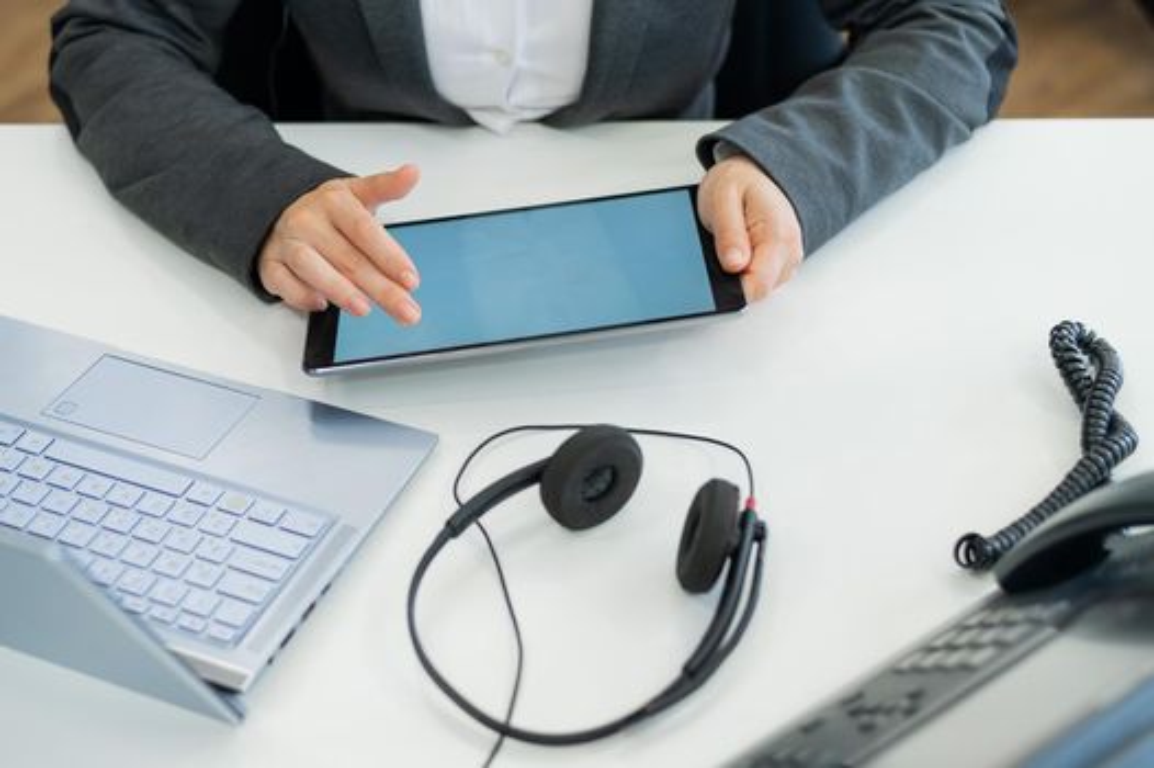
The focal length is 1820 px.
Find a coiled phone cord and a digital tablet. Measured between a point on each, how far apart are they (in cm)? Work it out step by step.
Coiled phone cord: at (1098, 437), depth ≈ 91.2 cm
Digital tablet: at (538, 279), depth ≈ 99.8 cm
Gap across the image ≈ 29.5 cm
Depth gap = 99.8 − 91.2 = 8.6 cm
Straight-line distance = √(gap across the image² + depth gap²) = √(29.5² + 8.6²) = 30.7 cm
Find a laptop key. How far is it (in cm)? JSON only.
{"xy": [270, 538], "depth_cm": 88.8}
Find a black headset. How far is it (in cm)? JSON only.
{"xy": [597, 499], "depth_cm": 89.5}
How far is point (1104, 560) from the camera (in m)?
0.759
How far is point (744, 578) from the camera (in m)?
0.866
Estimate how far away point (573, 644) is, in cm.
85.4
